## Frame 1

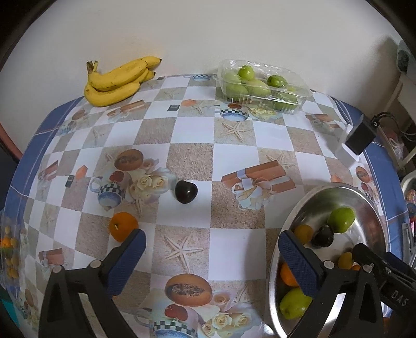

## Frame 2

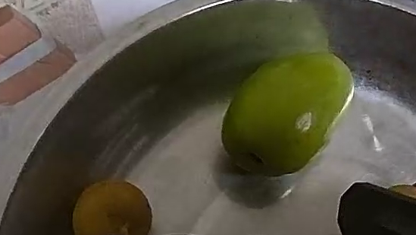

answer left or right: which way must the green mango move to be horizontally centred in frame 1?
left
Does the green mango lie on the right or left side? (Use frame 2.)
right
